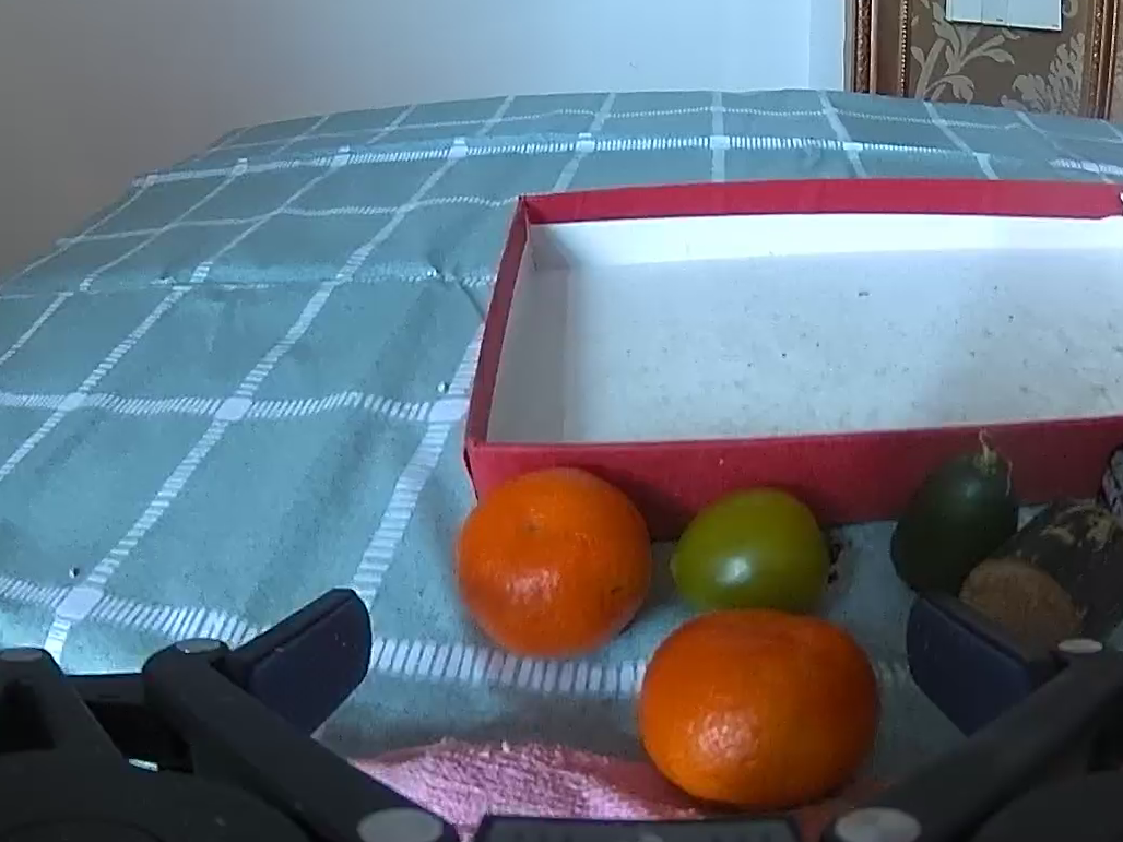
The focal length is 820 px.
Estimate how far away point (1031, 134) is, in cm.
57.3
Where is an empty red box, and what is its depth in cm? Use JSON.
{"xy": [882, 462], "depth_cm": 19.9}
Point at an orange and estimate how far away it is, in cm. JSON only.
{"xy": [758, 708], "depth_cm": 13.3}
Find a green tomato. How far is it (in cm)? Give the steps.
Pixel: (751, 562)
Edge pixels: (675, 548), (829, 550)
Size in the image = sqrt((829 - 675)**2 + (550 - 548)**2) = 154 px
Real size ~ 3.5 cm
Distance = focal length * real size / size in the image = 820 * 3.5 / 154 = 18.6 cm
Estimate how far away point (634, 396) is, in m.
0.271
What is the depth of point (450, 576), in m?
0.206
